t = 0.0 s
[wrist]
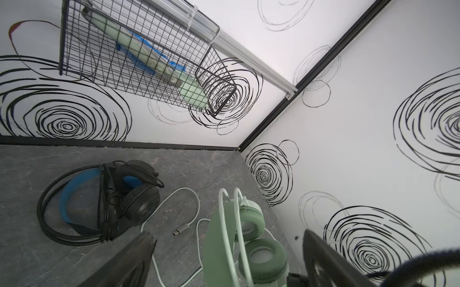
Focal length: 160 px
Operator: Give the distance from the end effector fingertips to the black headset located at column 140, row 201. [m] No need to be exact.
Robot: 0.34 m.
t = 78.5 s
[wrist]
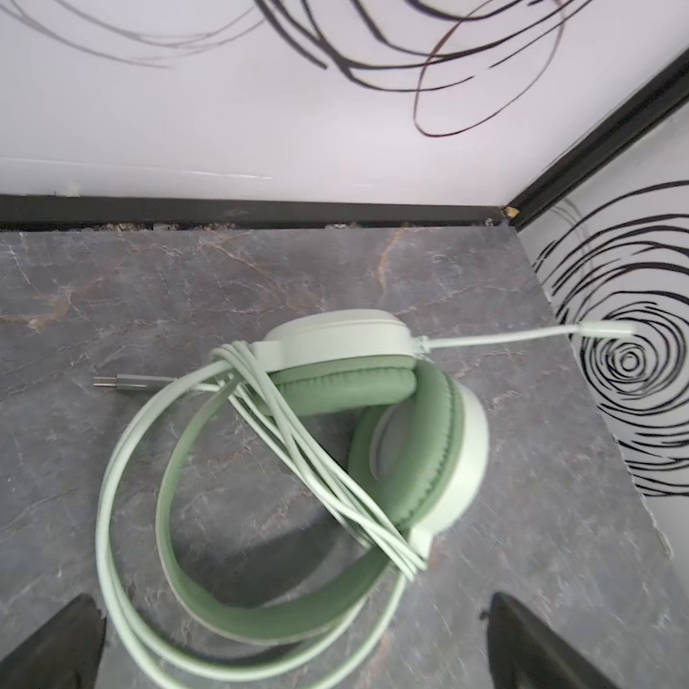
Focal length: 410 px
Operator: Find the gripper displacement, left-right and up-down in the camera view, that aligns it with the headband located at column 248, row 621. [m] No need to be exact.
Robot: Left by 0.02 m, then down by 0.12 m.
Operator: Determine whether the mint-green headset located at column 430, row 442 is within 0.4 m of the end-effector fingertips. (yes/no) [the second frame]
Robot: Yes.
